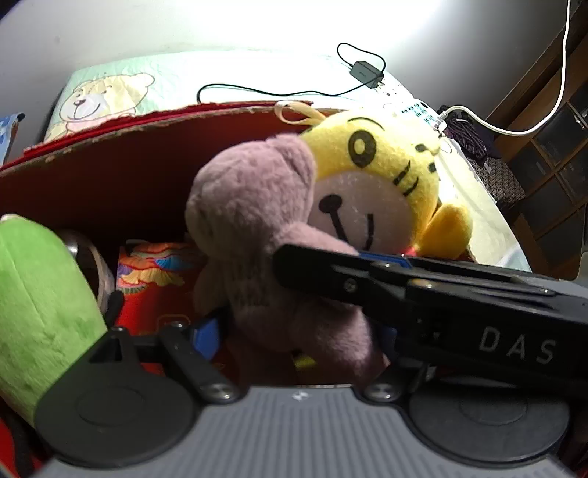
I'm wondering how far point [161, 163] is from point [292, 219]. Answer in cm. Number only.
8.9
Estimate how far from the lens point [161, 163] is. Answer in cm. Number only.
14.1
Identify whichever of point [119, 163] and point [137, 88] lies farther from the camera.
point [137, 88]
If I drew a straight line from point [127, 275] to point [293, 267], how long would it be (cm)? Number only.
12.1
